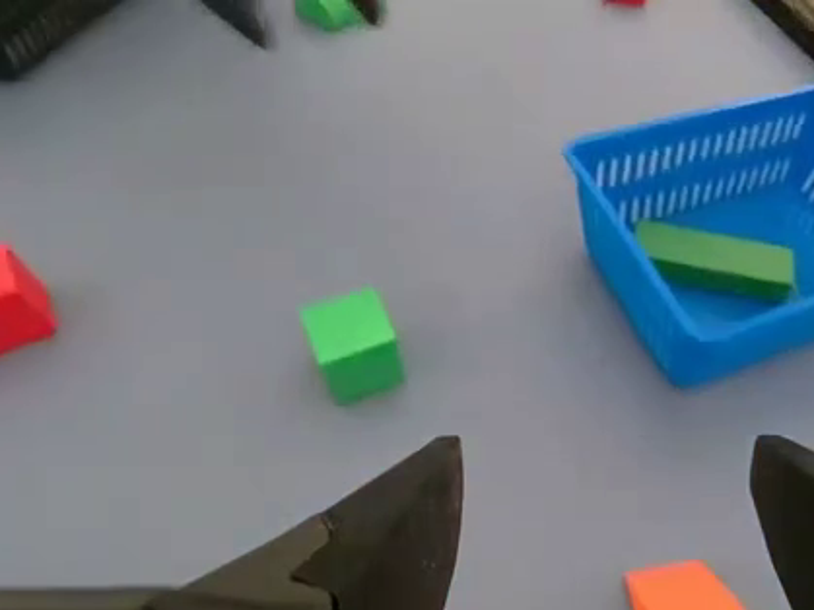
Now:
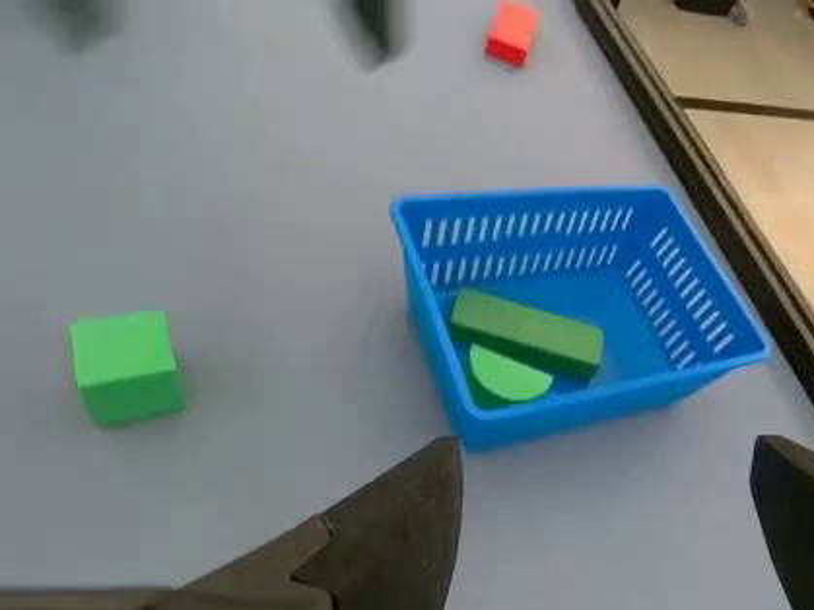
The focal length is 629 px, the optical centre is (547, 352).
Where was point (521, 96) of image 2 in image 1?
[653, 38]
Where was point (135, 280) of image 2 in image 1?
[338, 269]
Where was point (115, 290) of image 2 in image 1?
[324, 280]
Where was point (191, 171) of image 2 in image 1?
[363, 164]
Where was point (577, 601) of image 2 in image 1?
out of view
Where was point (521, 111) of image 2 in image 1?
[654, 47]
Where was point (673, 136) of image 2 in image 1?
out of view
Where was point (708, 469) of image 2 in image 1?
out of view
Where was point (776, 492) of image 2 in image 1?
on the gripper
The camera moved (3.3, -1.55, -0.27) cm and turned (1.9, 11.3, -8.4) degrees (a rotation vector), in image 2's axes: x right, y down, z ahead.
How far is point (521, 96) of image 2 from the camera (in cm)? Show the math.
In image 1: (653, 38)
Lens distortion: small
With the camera's turn undone = (653, 38) rotated by (-1.9, -11.3, 8.4) degrees = (569, 79)
Parallax in x = 569 − 521 = 48 px
Pixels from centre = 569 − 547 = 22 px
Depth = (focal length × move right − pixels from centre × move ahead) ÷ parallax = (629 × 3.3 − 22 × (-0.27)) ÷ 48 = (2075.7 − (-5.94)) ÷ 48 = 2081.64 ÷ 48 = 43.4 cm
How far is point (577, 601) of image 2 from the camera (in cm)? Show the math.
In image 1: out of view, so can't triangulate
Estimated depth ≈ 24.9 cm
